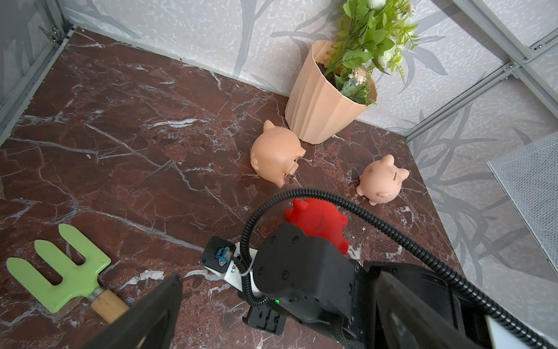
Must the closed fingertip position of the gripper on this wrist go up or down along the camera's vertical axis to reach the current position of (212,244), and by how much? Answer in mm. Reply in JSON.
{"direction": "down", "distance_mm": 25}

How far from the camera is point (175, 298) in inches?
3.55

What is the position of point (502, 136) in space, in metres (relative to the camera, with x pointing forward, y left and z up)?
(0.651, -0.754, 0.115)

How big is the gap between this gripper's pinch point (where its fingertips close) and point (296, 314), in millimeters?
86

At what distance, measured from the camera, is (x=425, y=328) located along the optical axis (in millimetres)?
63

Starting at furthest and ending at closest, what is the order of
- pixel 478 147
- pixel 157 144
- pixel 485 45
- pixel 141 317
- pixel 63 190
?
pixel 478 147, pixel 485 45, pixel 157 144, pixel 63 190, pixel 141 317

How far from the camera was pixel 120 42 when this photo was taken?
1.477 feet

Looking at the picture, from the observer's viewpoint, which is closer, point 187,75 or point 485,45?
point 187,75

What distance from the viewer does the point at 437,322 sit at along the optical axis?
64 millimetres

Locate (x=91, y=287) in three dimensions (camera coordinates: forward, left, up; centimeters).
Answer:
(25.3, 24.1, -13.8)

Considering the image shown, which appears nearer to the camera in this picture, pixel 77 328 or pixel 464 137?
pixel 77 328

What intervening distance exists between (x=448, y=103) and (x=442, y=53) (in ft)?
0.872

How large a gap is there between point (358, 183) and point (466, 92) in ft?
1.888

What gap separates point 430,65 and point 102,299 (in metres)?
0.950

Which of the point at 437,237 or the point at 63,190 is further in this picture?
the point at 437,237

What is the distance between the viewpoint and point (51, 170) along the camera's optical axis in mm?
298

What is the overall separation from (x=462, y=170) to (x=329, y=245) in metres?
0.888

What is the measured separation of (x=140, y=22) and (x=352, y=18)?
0.486m

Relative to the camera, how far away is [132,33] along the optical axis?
1.544 feet

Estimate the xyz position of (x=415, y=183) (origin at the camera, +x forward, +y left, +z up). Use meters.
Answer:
(0.751, -0.531, -0.034)

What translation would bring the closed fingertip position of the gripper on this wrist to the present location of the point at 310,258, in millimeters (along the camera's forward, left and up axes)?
(49, -24, -8)

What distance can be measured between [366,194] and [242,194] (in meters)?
0.355

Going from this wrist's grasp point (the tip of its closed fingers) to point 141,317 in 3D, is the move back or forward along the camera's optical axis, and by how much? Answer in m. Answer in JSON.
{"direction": "back", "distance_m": 0.026}

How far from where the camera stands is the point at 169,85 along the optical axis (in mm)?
457

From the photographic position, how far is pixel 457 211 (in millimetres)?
736

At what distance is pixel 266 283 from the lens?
15.6 cm

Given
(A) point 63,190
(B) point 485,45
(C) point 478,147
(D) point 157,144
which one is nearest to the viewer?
(A) point 63,190
